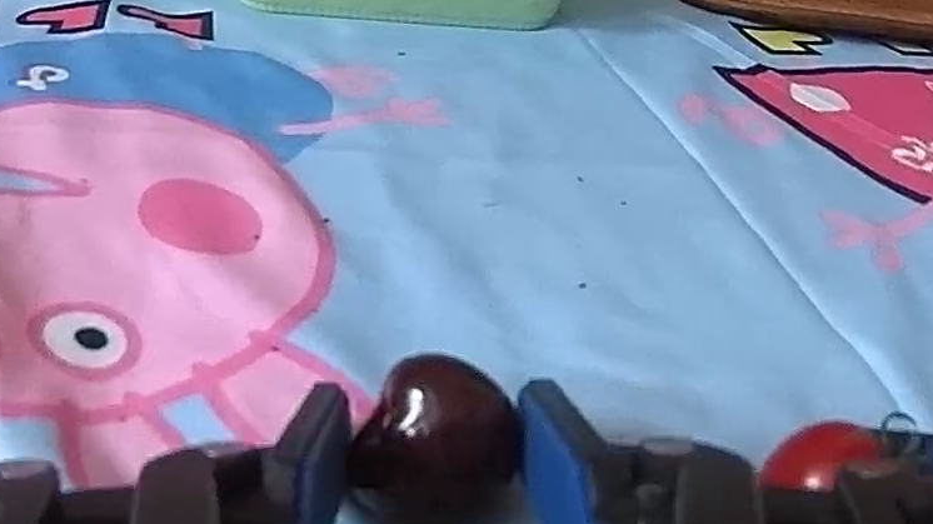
Q: I'd like to know the width of the dark cherry seen at [434, 455]. Report lengths in m.
A: 0.026 m
Q: I'd like the distance from the camera to the dark cherry seen at [434, 455]. Report lengths in m.
A: 0.143 m
